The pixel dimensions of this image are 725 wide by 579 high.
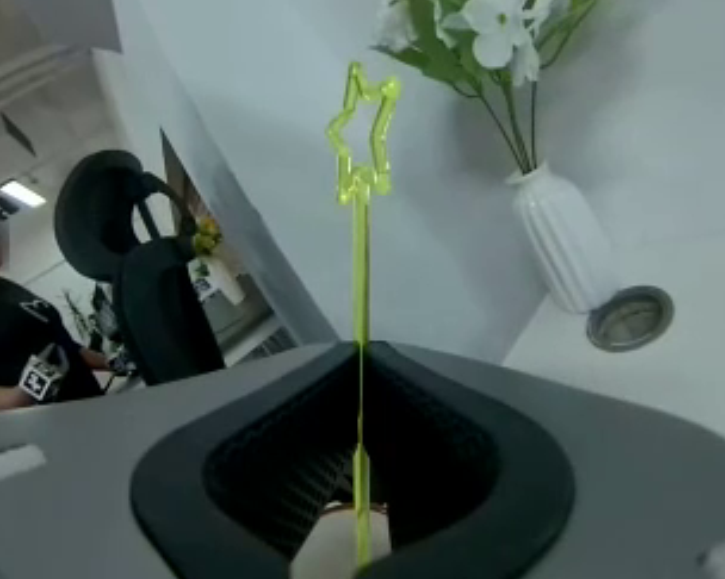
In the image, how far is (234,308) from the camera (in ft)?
4.241

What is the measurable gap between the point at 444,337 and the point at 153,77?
59.4 cm

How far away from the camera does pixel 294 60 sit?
1.291ft

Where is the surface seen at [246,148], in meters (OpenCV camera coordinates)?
(-0.135, -0.155, 0.377)

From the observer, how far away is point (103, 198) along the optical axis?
1.270 ft

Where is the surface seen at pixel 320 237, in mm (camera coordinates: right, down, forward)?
(-49, -60, 421)

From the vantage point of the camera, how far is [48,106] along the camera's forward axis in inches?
101.01

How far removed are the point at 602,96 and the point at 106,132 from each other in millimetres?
4999

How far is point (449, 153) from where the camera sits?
37.5 centimetres

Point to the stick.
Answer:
[363, 260]

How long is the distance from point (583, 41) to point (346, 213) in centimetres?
31.2

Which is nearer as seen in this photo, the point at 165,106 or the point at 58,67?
the point at 165,106

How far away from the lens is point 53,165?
343.9 cm

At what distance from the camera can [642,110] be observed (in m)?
0.204

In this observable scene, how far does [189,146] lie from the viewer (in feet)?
1.621

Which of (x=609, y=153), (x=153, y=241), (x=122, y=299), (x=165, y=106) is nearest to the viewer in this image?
(x=609, y=153)

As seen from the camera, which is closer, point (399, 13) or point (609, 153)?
point (399, 13)

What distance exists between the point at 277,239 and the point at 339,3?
0.951 ft
